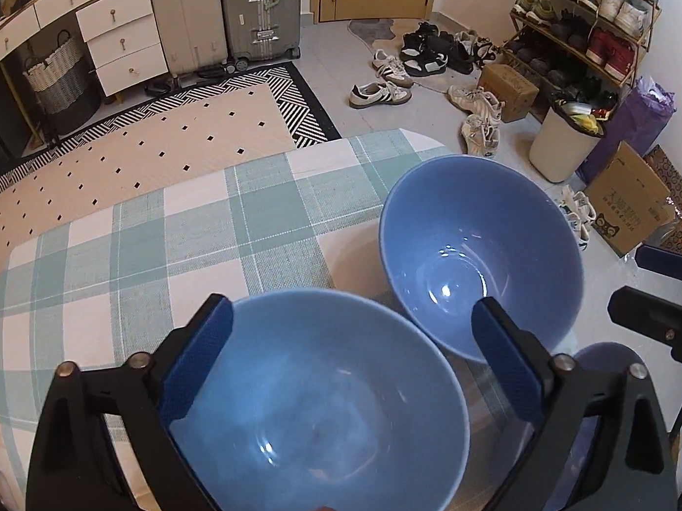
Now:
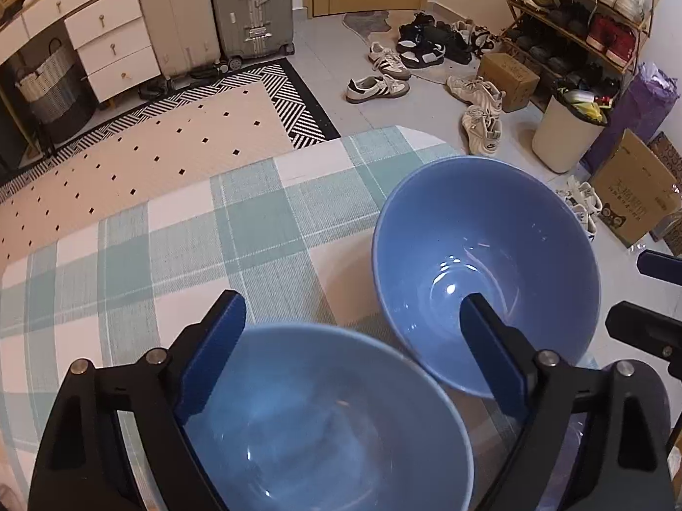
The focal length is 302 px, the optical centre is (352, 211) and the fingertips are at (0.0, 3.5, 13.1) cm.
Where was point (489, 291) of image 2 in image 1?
[483, 277]
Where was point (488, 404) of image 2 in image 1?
[476, 371]
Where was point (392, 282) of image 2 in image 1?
[396, 265]
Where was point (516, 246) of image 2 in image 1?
[509, 240]
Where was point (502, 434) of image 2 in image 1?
[494, 415]
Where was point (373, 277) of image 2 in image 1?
[381, 258]
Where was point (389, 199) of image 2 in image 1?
[393, 190]
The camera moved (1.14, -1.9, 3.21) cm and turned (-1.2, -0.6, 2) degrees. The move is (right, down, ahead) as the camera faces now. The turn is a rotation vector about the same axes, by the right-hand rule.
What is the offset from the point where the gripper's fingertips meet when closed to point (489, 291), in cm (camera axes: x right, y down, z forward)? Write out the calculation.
In image 1: (483, 277)
Lens distortion: too large to triangulate
Depth ~ 28.6 cm
Right of the camera ~ 14.4 cm
Down from the camera ~ 8.3 cm
From the fingertips = (right, down, depth) - fingertips = (14.4, 8.3, 28.6) - (0.0, 3.5, 13.1) = (14.4, 4.8, 15.5) cm
Between the fingers? no
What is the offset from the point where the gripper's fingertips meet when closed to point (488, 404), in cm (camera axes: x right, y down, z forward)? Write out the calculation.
In image 1: (476, 371)
Lens distortion: too large to triangulate
Depth ~ 24.2 cm
Right of the camera ~ 14.1 cm
Down from the camera ~ 20.0 cm
From the fingertips = (right, down, depth) - fingertips = (14.1, 20.0, 24.2) - (0.0, 3.5, 13.1) = (14.1, 16.5, 11.1) cm
Between the fingers? no
